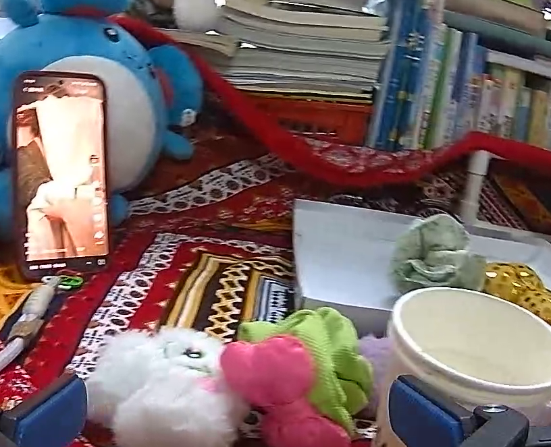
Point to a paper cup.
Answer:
[475,366]

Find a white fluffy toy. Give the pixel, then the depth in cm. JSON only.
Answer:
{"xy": [171, 400], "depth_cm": 20.6}

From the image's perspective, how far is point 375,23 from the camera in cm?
54.3

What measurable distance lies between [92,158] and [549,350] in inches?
13.74

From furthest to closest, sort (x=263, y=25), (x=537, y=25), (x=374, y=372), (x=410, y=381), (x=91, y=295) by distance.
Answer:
1. (x=537, y=25)
2. (x=263, y=25)
3. (x=91, y=295)
4. (x=374, y=372)
5. (x=410, y=381)

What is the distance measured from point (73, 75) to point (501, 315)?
0.357m

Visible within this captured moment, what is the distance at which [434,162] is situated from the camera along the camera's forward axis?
0.587 meters

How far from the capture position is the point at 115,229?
47.7cm

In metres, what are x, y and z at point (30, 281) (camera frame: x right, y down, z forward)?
(-0.188, 0.043, 0.354)

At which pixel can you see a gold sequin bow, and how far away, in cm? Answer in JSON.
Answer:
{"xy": [535, 292], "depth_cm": 36.0}

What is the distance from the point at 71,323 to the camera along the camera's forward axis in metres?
0.305

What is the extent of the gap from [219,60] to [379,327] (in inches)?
14.46

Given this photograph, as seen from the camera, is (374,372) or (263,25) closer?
(374,372)

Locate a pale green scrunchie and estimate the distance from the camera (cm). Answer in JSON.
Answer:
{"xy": [437, 255], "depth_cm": 40.4}

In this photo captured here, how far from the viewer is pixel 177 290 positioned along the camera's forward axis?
0.364 m

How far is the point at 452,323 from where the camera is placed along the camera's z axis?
0.210 metres

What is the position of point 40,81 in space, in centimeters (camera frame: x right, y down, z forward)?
(-18.5, -11.7, 36.2)

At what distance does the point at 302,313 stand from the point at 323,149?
1.146 ft

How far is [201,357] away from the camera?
0.236 metres

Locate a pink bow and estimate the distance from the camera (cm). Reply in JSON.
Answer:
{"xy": [279, 393], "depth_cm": 20.8}

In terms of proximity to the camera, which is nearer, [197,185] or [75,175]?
[75,175]

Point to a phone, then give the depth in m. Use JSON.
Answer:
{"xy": [61, 174], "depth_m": 0.370}

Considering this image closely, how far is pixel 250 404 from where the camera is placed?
21.8 centimetres
